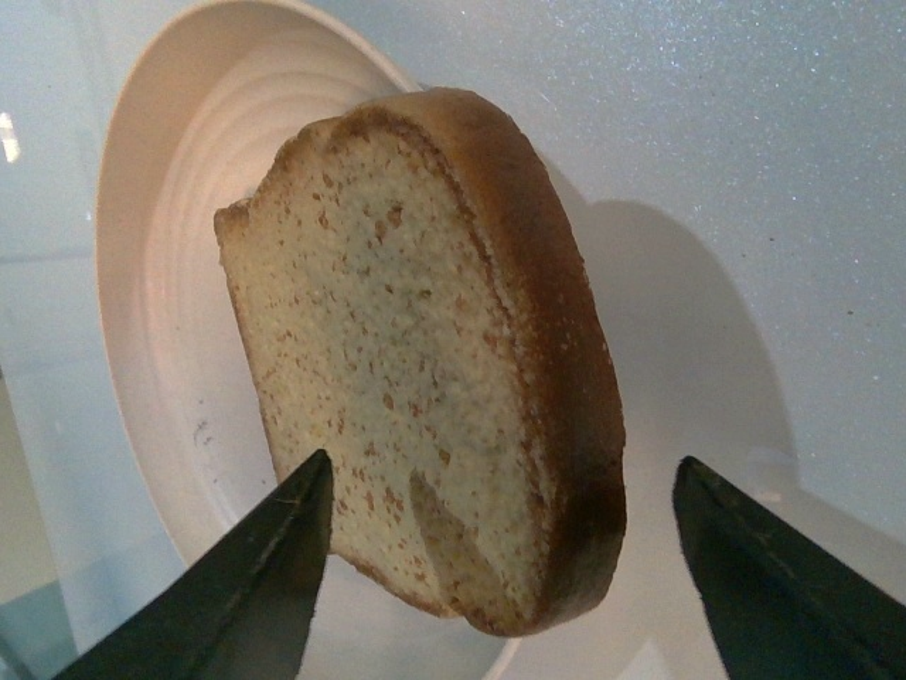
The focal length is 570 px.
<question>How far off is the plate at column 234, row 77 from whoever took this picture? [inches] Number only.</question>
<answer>6.8</answer>
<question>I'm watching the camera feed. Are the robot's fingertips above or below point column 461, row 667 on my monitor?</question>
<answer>above</answer>
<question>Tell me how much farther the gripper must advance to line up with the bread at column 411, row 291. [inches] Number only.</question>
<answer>0.5</answer>
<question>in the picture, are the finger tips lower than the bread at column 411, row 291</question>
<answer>yes</answer>
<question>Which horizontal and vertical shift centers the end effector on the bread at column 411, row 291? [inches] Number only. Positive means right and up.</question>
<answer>[-0.6, +1.1]</answer>
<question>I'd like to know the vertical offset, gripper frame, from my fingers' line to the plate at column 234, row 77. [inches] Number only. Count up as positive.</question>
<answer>+2.2</answer>
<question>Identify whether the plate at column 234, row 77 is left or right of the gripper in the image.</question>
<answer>left</answer>
